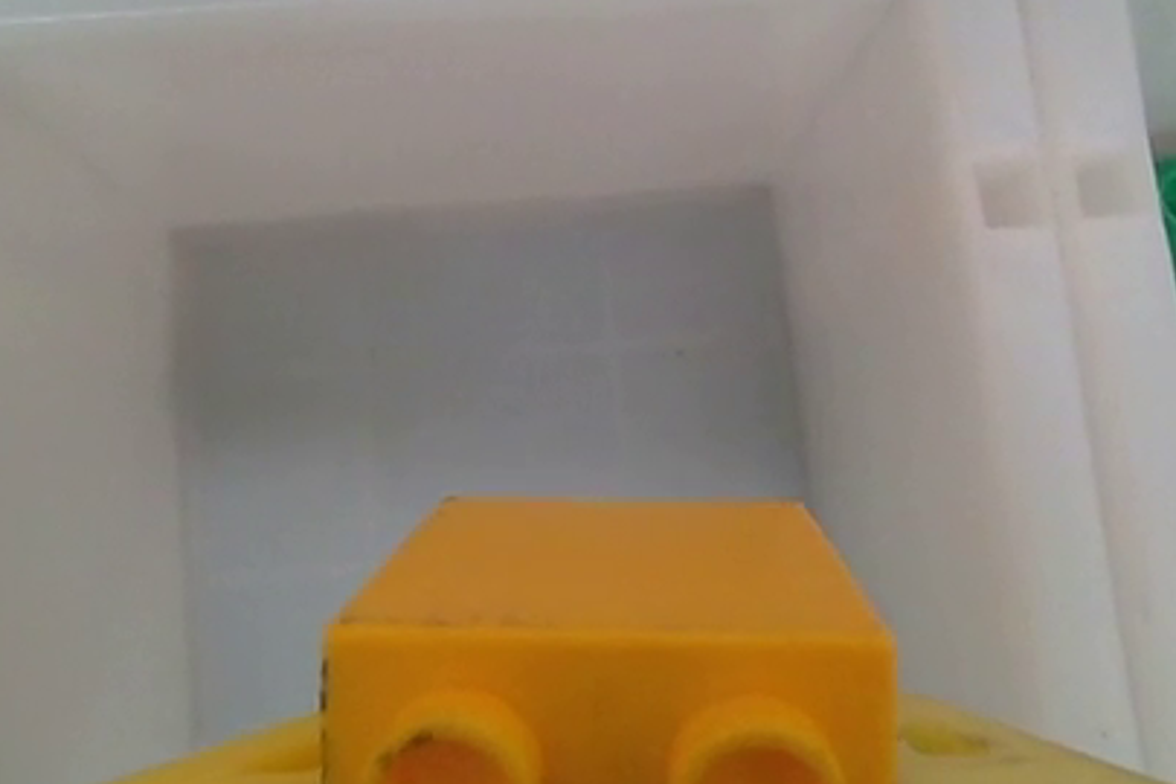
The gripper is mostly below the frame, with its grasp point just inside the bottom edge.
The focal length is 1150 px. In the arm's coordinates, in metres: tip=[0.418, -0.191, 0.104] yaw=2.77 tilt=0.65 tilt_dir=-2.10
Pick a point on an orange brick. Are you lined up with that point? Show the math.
Orange brick: pixel (605, 686)
Spot straight below the gripper: (618, 748)
Offset right in the picture ≈ -0.005 m
Offset up in the picture ≈ 0.009 m
Picture right, in the arm's axes = (cos(yaw), sin(yaw)) = (cos(2.77), sin(2.77)) = (-0.932, 0.363)
Picture up, in the arm's axes = (-sin(yaw), cos(yaw)) = (-0.363, -0.932)
Move = offset right × picture right + offset up × picture up = -0.005 × (-0.932, 0.363) + 0.009 × (-0.363, -0.932) = (0.001, -0.010) m
Target = tip + move = (0.418, -0.191) + (0.001, -0.010) = (0.419, -0.201) m
Length of the move = √(0.001² + (-0.010)²) = 0.010 m
Lined up (within 0.02 m)? 0.010 < 0.02, so yes
